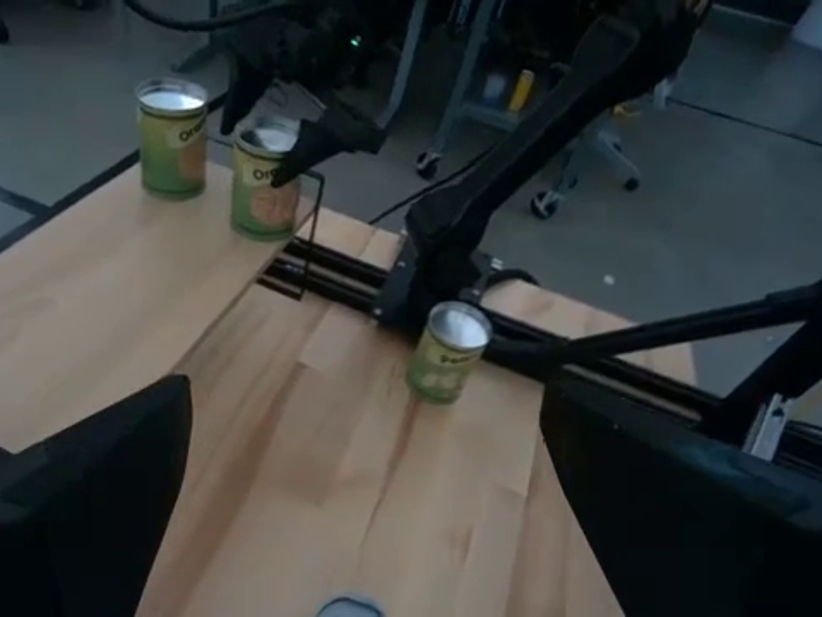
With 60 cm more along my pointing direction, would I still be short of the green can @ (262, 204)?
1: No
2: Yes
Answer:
1
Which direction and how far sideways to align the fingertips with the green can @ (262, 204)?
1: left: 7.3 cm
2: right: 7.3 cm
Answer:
1
